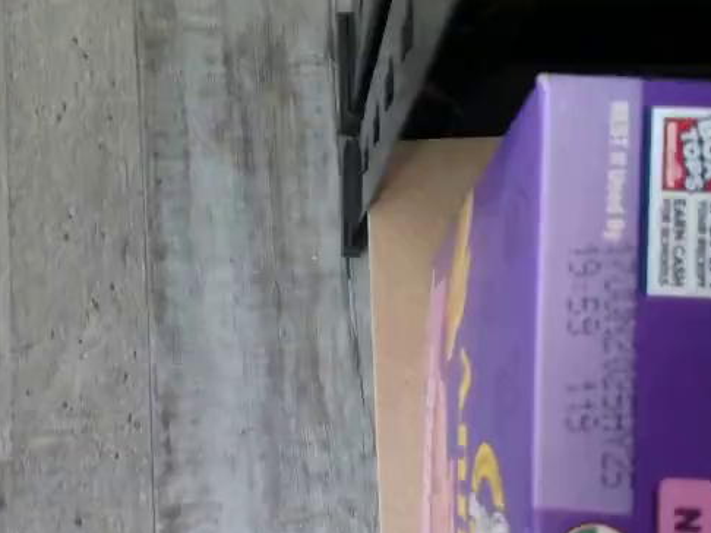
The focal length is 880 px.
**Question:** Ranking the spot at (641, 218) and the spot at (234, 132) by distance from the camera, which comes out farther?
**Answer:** the spot at (234, 132)

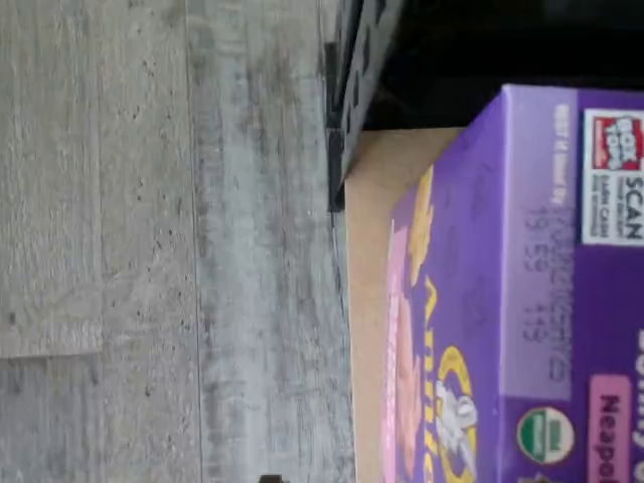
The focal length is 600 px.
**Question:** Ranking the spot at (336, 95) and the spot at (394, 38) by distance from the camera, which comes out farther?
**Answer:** the spot at (336, 95)

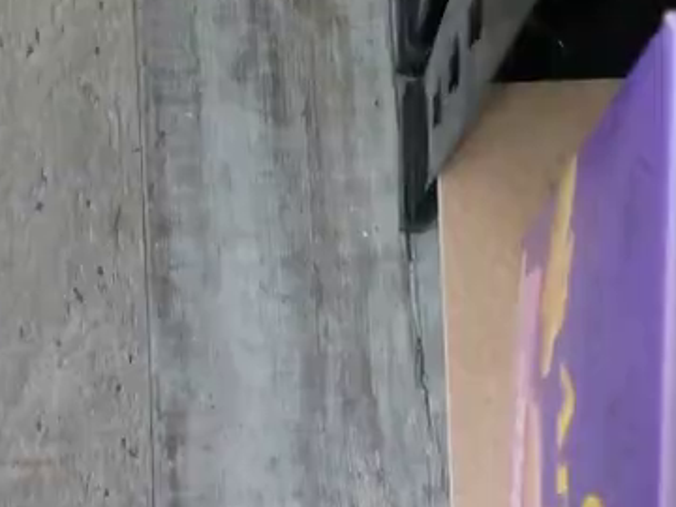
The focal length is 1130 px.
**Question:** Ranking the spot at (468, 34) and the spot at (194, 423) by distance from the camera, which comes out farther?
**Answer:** the spot at (194, 423)

